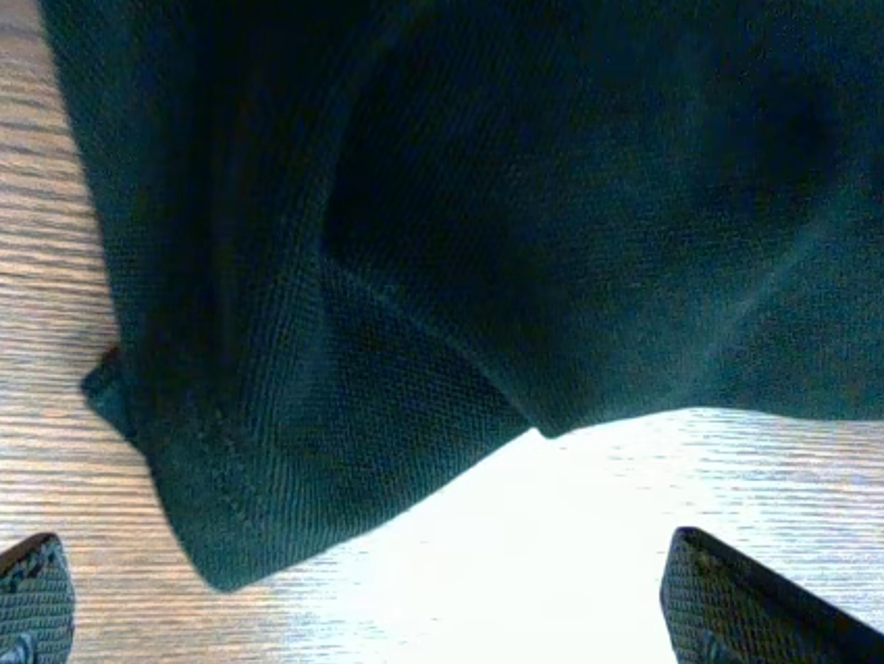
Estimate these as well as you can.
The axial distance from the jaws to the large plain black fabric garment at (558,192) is 3.0 centimeters.
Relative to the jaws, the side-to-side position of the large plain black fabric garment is 2.9 centimeters right.
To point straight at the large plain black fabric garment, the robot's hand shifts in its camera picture up.
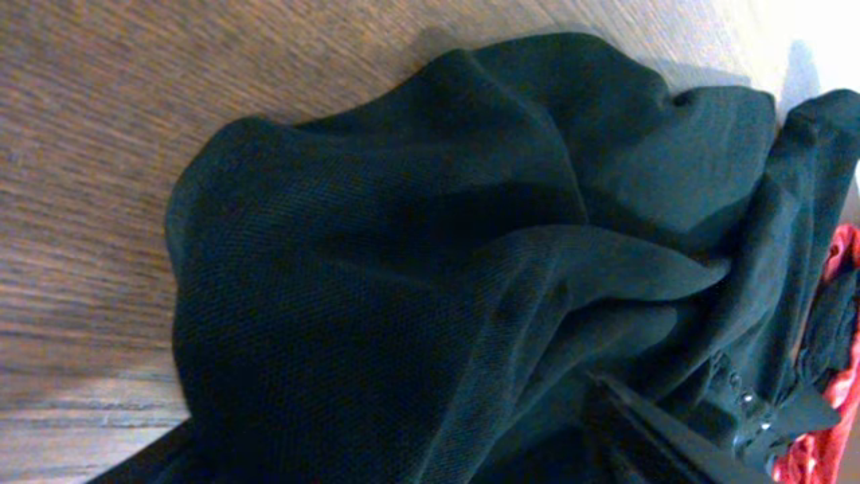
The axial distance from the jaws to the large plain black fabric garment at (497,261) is 2.6 centimeters.
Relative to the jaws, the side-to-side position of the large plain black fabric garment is 1.8 centimeters right.
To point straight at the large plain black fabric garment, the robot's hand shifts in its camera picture up.
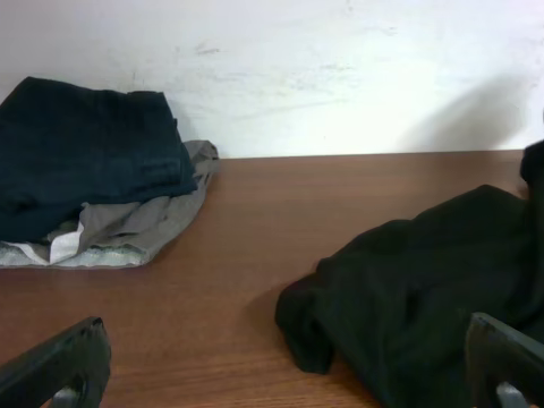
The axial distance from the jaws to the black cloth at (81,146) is 36.3 centimeters.
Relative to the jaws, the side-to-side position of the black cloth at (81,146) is 25.7 centimeters left.
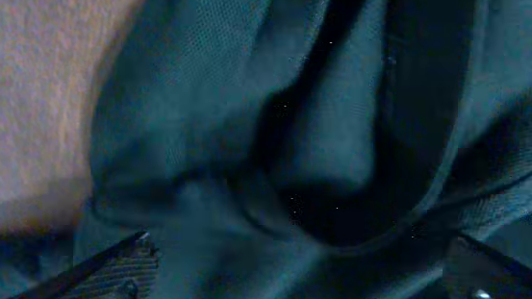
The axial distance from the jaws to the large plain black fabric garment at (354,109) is 3.3 centimeters.
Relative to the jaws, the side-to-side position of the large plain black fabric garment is 1.9 centimeters right.
